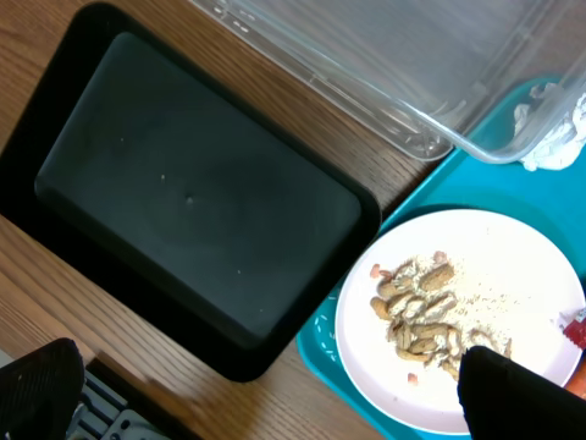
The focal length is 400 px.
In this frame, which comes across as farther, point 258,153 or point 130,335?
point 130,335

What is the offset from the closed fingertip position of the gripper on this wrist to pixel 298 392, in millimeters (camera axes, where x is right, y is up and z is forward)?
(11, -122, 262)

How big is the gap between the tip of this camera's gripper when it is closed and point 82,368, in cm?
4.7

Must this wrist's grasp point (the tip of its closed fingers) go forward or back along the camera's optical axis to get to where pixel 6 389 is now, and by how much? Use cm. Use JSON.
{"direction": "back", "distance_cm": 2.8}

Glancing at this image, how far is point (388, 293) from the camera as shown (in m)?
0.322

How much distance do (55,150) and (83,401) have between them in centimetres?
22.6

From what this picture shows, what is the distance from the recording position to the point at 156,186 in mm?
331

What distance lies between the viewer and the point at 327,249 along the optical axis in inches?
13.03

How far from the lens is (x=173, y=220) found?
33.5 cm

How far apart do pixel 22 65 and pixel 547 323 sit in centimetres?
47.7

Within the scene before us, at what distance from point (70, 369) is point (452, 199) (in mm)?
294

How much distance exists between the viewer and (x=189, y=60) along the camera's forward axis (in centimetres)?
31.3

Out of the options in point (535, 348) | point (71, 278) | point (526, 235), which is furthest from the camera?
point (71, 278)

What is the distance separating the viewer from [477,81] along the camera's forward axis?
0.997 ft

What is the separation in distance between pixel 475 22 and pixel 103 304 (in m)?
0.386

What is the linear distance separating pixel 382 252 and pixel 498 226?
0.288ft

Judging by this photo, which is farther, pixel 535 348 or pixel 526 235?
pixel 535 348

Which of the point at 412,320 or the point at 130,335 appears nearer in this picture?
the point at 412,320

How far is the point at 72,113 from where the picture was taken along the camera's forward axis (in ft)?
1.064

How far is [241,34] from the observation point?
309 millimetres

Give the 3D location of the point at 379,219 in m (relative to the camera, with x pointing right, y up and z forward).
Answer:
(0.068, 0.000, 0.317)

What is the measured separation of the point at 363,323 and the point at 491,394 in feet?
0.824

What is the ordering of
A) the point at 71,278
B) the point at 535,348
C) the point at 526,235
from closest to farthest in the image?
the point at 526,235 → the point at 535,348 → the point at 71,278

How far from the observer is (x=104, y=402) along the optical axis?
347mm

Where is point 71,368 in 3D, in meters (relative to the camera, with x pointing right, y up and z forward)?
(-0.051, -0.034, 0.089)

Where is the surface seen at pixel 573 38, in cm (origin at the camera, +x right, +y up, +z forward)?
(20.3, 13.2, 29.7)

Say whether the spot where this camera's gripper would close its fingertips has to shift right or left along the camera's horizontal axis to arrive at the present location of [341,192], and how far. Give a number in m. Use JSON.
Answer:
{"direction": "right", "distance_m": 0.044}
